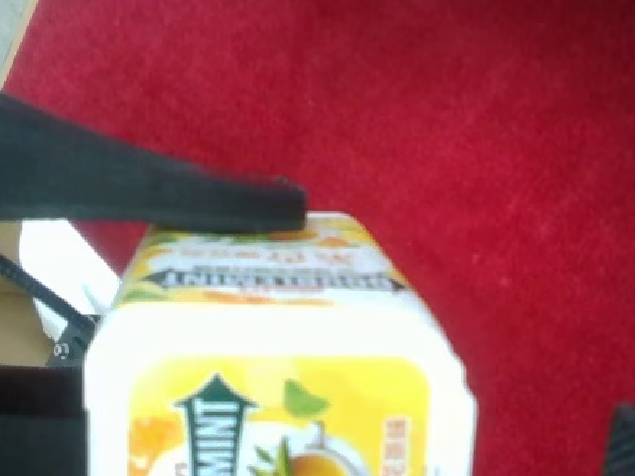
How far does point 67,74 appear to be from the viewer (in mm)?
623

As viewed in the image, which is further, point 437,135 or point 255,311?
point 437,135

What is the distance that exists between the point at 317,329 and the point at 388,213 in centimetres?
35.6

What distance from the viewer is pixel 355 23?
47.1cm

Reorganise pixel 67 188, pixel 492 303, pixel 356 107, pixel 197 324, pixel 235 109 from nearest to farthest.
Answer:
1. pixel 197 324
2. pixel 67 188
3. pixel 492 303
4. pixel 356 107
5. pixel 235 109

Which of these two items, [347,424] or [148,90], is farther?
[148,90]

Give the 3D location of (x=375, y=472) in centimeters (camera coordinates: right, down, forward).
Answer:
(0.6, 2.6, 9.6)

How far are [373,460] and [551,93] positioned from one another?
0.330 metres

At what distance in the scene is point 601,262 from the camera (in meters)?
0.377

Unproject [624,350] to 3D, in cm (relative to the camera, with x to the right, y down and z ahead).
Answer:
(12.7, 4.7, 36.7)

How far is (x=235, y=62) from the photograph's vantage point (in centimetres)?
52.3

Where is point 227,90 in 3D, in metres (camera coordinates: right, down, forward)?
(-0.052, -0.086, 0.526)

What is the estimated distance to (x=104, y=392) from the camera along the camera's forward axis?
94 millimetres

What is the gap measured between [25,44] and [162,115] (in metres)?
0.165

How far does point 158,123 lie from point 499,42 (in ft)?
0.766

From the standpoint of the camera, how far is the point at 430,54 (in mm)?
440

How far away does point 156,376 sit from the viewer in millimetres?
93

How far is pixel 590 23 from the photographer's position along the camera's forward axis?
39.0 centimetres

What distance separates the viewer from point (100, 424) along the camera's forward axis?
9.4 cm

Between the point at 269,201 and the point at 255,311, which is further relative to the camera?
the point at 269,201

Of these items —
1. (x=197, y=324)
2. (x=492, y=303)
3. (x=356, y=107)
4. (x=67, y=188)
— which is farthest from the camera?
(x=356, y=107)

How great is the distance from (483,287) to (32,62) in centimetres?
39.9

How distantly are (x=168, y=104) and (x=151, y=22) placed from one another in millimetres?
57
